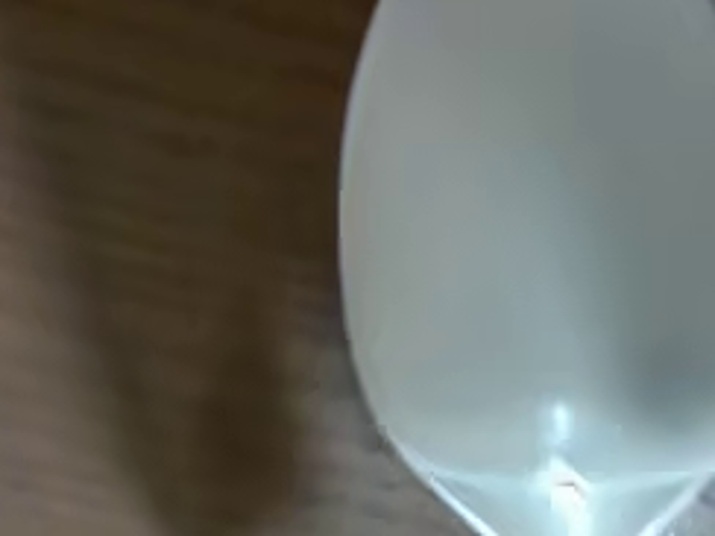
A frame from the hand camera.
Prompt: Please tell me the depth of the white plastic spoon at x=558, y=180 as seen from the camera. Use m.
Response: 0.075m

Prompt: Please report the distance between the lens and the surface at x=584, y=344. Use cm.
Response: 7.8cm

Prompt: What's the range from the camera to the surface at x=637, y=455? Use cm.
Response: 8.4cm

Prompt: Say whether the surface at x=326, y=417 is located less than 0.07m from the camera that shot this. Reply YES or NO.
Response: NO

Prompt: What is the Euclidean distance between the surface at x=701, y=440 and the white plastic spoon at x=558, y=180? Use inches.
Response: 1.1in

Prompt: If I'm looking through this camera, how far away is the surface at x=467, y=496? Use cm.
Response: 9.1cm

